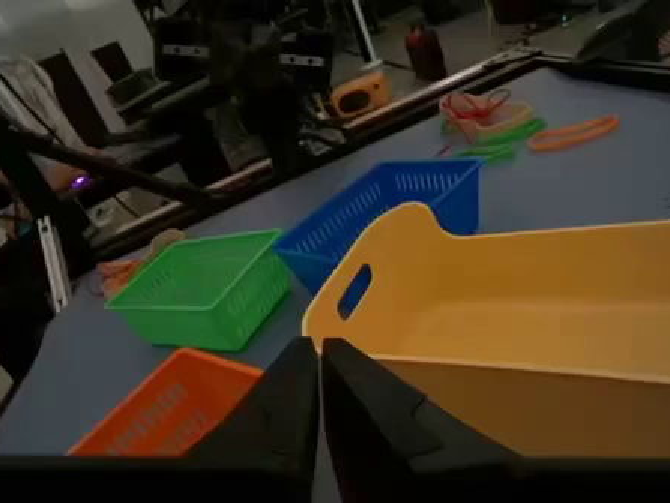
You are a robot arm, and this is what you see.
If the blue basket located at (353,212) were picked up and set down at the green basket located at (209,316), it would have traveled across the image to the left.
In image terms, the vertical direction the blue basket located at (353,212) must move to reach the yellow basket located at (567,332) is down.
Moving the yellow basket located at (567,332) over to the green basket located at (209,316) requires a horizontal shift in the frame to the left.
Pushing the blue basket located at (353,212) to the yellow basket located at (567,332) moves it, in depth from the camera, closer
